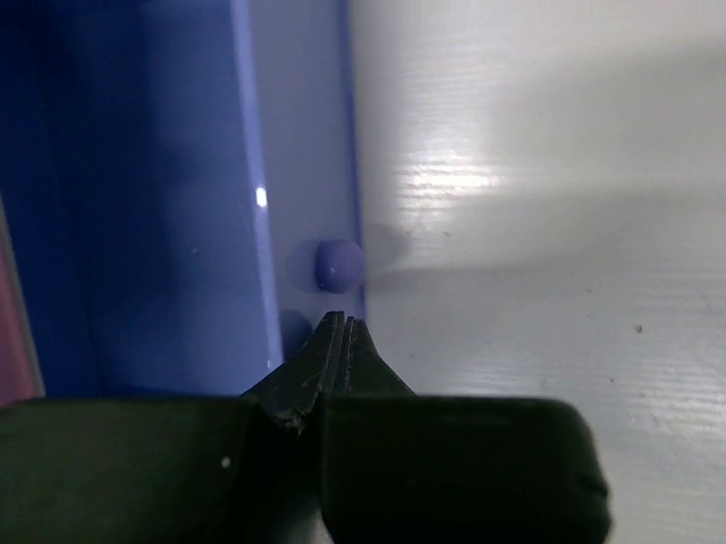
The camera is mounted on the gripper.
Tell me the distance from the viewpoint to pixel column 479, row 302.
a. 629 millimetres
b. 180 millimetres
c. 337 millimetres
b

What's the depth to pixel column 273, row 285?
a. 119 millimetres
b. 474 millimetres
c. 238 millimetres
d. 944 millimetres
a

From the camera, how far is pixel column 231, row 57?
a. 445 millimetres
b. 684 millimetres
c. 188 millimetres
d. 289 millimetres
c

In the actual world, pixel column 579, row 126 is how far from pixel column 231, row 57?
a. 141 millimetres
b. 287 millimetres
a

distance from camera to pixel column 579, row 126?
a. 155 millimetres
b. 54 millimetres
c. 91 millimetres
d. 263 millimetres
a

